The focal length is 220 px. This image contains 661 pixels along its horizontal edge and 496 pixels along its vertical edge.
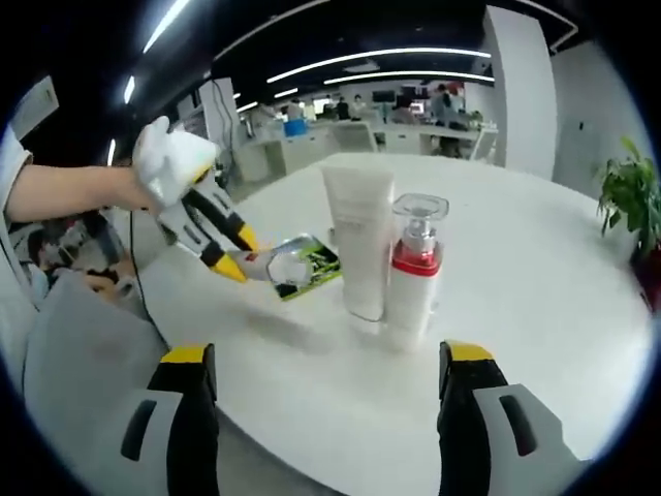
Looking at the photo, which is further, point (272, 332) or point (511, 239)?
point (511, 239)

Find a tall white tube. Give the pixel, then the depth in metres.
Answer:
[358,240], 0.177 metres

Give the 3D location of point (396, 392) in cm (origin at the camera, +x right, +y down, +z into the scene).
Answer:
(7.0, 14.5, 18.0)

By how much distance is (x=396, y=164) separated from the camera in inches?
33.61

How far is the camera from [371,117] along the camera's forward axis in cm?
327.4

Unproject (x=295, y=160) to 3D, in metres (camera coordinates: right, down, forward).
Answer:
(-0.426, -1.213, 2.806)

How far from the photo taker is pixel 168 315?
0.31 m

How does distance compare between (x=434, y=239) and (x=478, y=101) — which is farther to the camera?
(x=478, y=101)

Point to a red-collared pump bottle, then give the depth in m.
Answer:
[414, 272], 0.151 m

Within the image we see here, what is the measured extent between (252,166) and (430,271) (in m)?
3.73

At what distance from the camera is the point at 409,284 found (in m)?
0.16

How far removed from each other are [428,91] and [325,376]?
4.89 meters

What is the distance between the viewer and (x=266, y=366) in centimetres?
22.7

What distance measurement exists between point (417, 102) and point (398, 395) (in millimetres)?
4785

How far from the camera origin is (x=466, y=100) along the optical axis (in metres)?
2.96

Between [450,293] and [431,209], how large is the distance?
19.3cm

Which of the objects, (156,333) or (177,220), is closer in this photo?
(177,220)

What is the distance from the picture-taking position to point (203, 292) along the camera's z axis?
353mm

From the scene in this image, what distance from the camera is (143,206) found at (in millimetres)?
175
